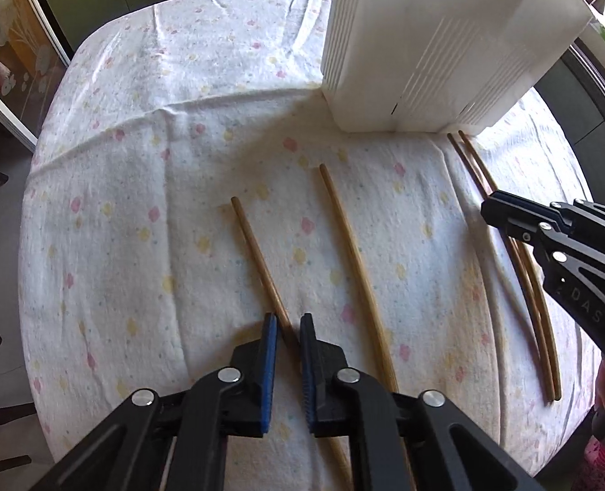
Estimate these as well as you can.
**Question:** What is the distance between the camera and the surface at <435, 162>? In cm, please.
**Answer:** The depth is 16.5 cm.

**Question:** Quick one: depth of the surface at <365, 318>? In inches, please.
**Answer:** The camera is 5.3 in from the surface at <365, 318>.

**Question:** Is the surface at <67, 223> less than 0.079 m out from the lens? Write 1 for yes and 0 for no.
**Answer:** 0

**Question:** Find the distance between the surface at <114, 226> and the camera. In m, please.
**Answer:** Estimated at 0.132 m.

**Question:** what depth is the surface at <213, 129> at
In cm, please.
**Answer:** 15.5 cm or so.

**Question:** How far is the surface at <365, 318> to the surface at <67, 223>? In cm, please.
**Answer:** Straight line: 18.8 cm.

